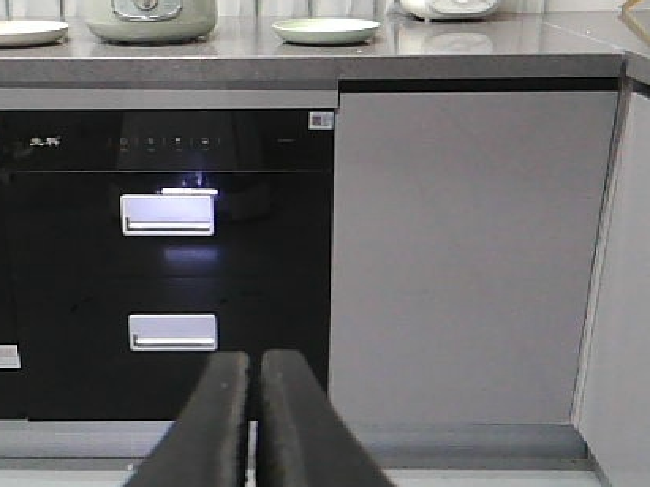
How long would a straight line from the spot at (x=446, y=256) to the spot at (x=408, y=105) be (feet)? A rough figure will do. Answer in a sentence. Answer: The estimated distance from the spot at (x=408, y=105) to the spot at (x=446, y=256) is 1 foot.
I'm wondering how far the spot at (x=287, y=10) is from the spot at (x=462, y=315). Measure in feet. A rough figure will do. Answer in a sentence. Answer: Taking depth into account, the spot at (x=462, y=315) and the spot at (x=287, y=10) are 3 feet apart.
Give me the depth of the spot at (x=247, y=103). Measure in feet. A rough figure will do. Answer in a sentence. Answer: The spot at (x=247, y=103) is at a depth of 4 feet.
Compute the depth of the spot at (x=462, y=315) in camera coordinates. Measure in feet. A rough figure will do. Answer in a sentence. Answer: From the viewpoint of this photo, the spot at (x=462, y=315) is 5 feet away.
